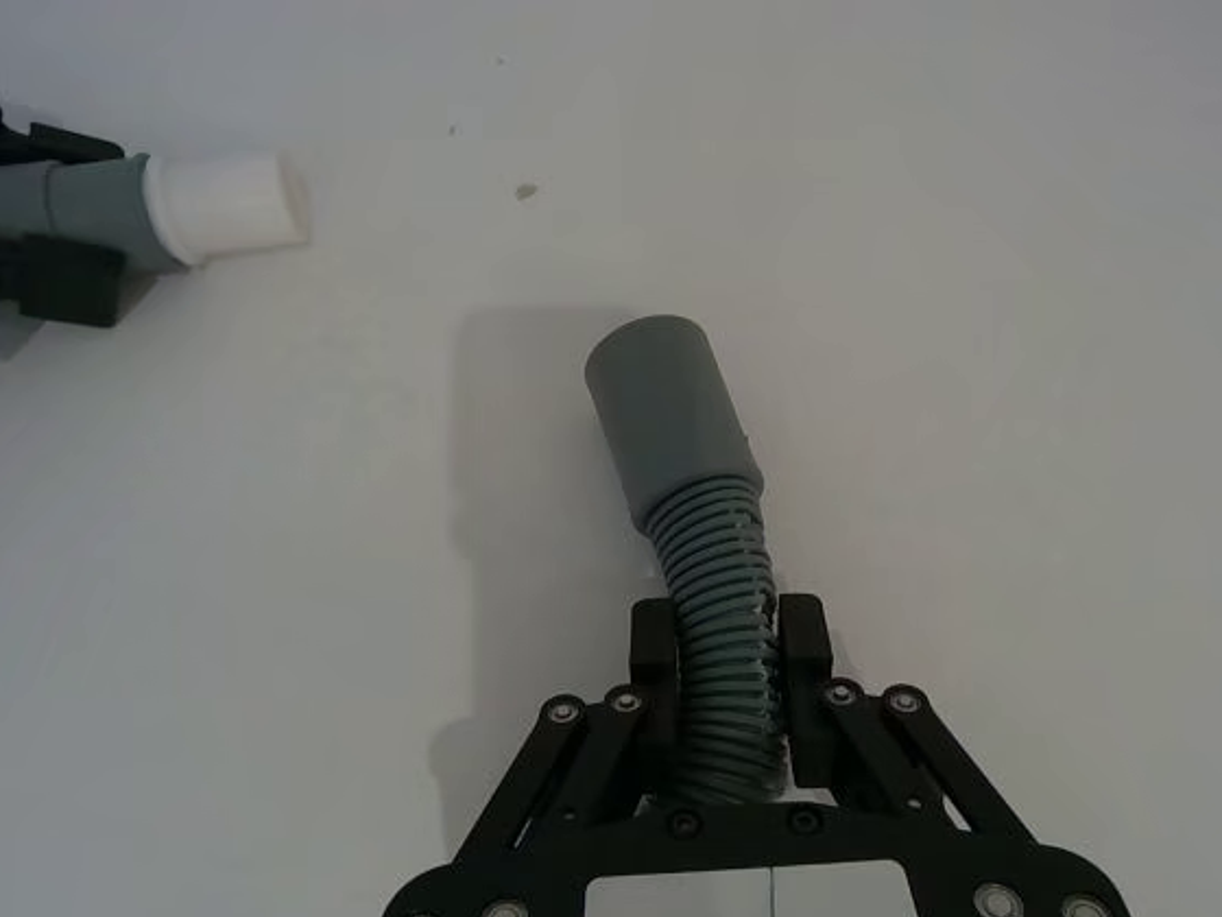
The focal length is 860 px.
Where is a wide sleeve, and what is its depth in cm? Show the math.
Location: (673, 418)
Edges: (604, 438), (728, 395)
Span in pixels = sqrt((728 - 604)**2 + (438 - 395)**2) = 131 px
True span ~ 2.6 cm
Depth = focal length * true span / span in pixels = 860 * 2.6 / 131 = 17.1 cm
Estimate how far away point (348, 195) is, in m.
0.20
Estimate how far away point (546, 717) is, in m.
0.15
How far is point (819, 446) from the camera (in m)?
0.17
